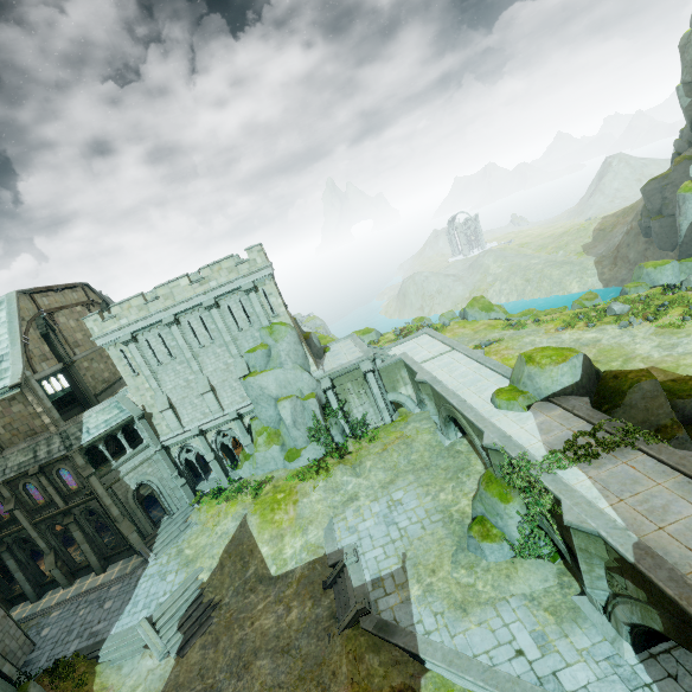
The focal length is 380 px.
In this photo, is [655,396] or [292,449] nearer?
[655,396]

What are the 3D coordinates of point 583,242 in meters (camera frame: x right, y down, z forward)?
(43.21, -18.74, 71.32)

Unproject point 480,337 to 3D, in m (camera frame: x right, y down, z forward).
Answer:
(14.42, -0.86, 41.43)

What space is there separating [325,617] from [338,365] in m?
17.2

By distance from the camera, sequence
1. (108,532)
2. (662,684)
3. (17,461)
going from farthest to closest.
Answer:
1. (108,532)
2. (17,461)
3. (662,684)

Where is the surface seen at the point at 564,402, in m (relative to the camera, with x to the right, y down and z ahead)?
(9.89, 2.60, 17.50)

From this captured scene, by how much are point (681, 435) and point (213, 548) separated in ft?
85.0

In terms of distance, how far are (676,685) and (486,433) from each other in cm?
930

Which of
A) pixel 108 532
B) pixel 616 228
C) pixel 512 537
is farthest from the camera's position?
pixel 616 228

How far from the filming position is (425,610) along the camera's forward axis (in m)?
16.0

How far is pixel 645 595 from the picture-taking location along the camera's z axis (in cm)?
1052

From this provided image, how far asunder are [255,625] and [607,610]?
16.2 m

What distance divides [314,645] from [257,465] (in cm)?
1402

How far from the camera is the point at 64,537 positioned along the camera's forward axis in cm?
3239

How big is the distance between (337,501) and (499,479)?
1131cm

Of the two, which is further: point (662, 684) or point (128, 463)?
point (128, 463)

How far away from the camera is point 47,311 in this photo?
96.5 ft

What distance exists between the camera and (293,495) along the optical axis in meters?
25.6

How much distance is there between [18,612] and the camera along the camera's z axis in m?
25.7

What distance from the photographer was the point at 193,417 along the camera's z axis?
96.2 ft

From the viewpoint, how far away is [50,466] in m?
25.0

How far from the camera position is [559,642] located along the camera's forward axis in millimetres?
13318

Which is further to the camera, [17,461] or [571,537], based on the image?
[17,461]
